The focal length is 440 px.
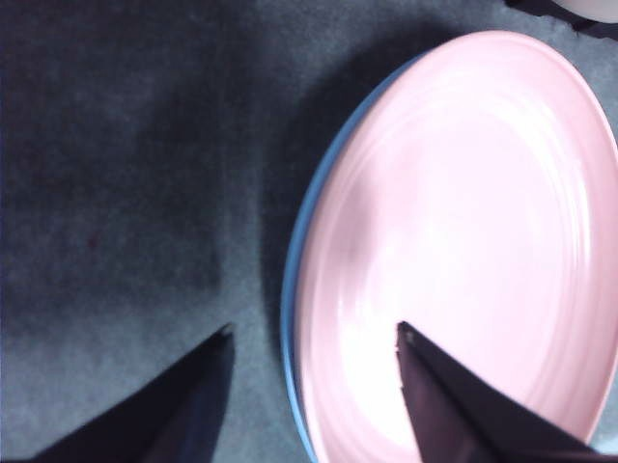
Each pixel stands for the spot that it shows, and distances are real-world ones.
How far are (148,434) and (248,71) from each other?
115 mm

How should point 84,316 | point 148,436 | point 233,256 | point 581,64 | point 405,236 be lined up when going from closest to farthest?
point 148,436
point 84,316
point 233,256
point 405,236
point 581,64

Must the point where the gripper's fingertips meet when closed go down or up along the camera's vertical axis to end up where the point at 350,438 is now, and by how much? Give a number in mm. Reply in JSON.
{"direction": "down", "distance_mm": 45}

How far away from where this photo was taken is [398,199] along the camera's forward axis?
170 mm

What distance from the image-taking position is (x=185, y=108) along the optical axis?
13.8cm

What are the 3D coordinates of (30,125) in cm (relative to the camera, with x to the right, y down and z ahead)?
(-7.6, -2.8, 11.7)

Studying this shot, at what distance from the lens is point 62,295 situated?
0.408 ft

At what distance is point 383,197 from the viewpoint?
16.6 centimetres

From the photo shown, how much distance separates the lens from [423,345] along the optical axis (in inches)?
4.09

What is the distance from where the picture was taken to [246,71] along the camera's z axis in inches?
5.80

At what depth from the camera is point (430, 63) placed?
151 millimetres

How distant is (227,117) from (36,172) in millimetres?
57

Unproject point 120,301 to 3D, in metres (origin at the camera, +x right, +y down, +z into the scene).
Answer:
(-0.059, 0.021, 0.132)

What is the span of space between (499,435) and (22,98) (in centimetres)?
13.5

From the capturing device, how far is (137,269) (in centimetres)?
13.4

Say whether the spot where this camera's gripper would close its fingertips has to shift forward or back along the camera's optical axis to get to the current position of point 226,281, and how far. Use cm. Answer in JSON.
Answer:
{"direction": "forward", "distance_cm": 2.6}

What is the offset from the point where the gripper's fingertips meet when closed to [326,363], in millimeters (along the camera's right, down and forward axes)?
(3, 16, 29)

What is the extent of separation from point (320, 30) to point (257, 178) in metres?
0.060

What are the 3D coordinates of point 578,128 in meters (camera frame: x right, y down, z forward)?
(0.120, -0.047, 0.201)

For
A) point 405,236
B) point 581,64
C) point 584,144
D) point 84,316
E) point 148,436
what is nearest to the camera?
point 148,436

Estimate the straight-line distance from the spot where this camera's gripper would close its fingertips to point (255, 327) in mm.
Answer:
40

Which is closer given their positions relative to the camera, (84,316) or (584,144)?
(84,316)

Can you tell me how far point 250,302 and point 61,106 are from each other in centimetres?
8.3

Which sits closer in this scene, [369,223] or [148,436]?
[148,436]

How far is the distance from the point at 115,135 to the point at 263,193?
0.162ft

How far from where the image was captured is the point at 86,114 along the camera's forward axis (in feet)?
0.407

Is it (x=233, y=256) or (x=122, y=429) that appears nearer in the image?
(x=122, y=429)
